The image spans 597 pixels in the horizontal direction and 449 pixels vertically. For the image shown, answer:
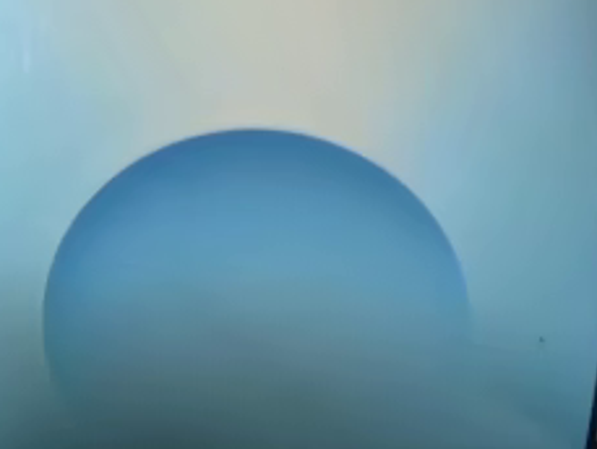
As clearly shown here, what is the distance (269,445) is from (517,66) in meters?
0.043

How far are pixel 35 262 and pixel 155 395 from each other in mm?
17

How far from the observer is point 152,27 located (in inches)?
2.83

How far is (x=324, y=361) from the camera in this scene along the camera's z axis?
0.267 feet

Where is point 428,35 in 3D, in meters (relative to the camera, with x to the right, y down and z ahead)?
(0.011, -0.016, 0.073)

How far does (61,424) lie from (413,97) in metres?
0.046

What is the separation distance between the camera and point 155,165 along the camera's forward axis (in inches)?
2.97

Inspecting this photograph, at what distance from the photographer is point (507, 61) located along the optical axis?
0.074 m

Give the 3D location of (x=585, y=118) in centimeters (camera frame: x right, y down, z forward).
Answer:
(2.5, -0.9, 7.6)

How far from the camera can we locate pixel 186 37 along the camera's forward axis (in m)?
0.072

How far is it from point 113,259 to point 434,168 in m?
0.030

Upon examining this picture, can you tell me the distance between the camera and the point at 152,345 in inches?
3.17

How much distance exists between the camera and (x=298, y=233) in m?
0.078

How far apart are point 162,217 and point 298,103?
1.6 cm

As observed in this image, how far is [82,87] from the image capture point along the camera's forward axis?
73mm

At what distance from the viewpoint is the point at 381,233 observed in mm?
78

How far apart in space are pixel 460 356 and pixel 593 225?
0.017 metres

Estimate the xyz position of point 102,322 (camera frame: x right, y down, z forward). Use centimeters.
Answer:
(-1.9, 0.9, 8.0)
